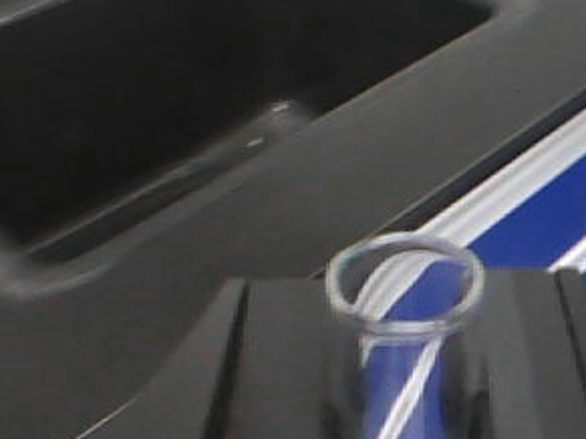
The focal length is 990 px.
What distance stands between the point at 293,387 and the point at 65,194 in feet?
3.646

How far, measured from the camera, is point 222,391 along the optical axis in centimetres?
9.8

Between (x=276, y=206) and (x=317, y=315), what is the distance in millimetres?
632

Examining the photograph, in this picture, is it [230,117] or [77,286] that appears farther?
[230,117]

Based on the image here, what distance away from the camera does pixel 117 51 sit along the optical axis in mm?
1140

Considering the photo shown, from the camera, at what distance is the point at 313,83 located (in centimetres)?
127.4

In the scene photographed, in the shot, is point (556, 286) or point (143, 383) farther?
point (143, 383)

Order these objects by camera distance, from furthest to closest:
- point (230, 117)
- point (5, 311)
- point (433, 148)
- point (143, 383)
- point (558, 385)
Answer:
point (230, 117), point (433, 148), point (5, 311), point (143, 383), point (558, 385)

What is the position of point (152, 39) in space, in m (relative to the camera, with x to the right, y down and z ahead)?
(-0.163, -0.209, 1.160)

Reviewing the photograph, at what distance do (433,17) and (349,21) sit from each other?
148 mm

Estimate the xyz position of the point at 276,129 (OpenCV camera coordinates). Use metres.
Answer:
(-0.021, -0.116, 1.295)

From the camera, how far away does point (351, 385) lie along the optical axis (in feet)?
0.321

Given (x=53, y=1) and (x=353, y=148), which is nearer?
(x=353, y=148)

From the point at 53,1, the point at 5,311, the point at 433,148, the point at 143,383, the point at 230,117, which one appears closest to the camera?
the point at 143,383

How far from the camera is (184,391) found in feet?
0.317

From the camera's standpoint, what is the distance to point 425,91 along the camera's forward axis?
835 millimetres

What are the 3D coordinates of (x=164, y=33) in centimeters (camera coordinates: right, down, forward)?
(-15.1, -21.8, 117.0)

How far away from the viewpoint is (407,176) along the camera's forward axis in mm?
747

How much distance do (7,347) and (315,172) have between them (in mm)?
247

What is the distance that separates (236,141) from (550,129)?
0.569 meters

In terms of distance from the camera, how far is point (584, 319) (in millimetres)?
105

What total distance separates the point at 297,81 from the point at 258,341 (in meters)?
1.200

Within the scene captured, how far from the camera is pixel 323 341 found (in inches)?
4.14
